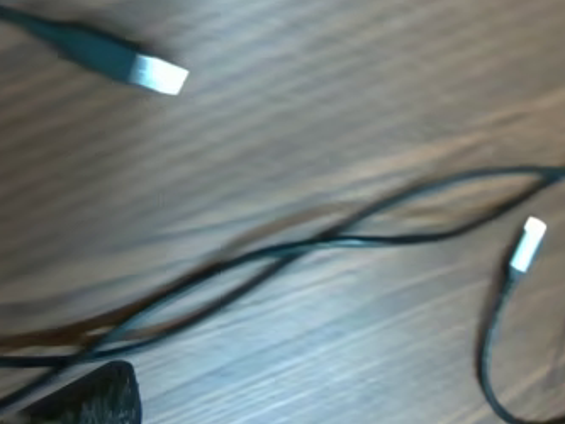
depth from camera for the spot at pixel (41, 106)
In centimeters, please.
about 21.4 centimeters
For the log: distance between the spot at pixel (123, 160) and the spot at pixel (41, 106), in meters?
about 0.033 meters
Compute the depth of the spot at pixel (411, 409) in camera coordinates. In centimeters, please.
about 29.8 centimeters
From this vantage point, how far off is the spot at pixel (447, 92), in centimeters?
about 24.3 centimeters
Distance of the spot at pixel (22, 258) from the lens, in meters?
about 0.230 meters
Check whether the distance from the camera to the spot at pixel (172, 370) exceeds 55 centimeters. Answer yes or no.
no
